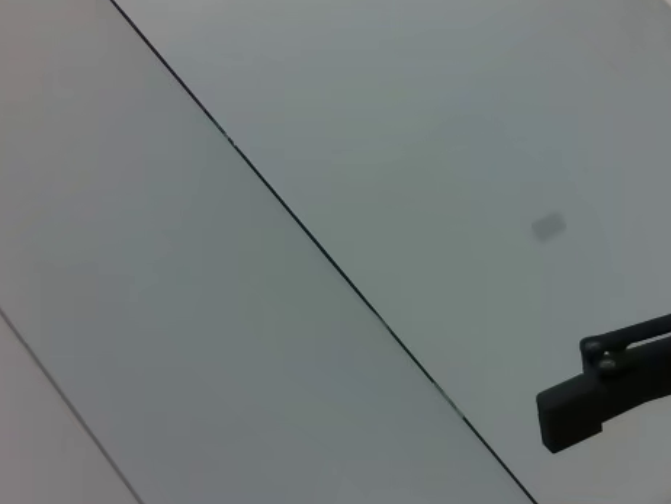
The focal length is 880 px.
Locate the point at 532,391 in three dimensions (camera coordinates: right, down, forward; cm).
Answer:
(19.0, 13.6, 87.7)

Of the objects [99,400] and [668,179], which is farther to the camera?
[668,179]

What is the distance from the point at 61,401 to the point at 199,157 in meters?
0.345

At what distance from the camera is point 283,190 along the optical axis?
3.087 ft

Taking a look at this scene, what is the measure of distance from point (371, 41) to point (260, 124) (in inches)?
5.72

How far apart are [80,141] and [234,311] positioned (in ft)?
0.683

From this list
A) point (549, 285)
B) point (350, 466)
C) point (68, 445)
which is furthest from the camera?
point (549, 285)

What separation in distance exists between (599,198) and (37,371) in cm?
51.4

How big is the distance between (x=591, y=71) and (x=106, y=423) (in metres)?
0.519

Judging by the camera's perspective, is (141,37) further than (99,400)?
Yes

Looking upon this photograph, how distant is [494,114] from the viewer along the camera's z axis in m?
0.850

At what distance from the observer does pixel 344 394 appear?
2.677 ft

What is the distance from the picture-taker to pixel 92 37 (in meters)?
0.885

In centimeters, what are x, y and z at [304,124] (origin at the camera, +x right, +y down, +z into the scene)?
(-3.3, -13.4, 92.2)

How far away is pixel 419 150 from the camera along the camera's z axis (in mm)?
882

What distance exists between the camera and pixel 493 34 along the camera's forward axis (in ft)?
2.757

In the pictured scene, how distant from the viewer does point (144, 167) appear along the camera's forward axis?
0.826 meters

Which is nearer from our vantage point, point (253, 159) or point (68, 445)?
point (68, 445)

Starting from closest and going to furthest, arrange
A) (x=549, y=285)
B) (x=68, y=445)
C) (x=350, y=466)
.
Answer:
1. (x=68, y=445)
2. (x=350, y=466)
3. (x=549, y=285)

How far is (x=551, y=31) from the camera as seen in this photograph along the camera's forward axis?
0.821 meters

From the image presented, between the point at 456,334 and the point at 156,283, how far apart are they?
0.317 metres

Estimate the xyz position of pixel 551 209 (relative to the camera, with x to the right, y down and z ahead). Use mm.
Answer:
(200, -39, 844)

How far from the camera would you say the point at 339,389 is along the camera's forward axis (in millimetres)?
814
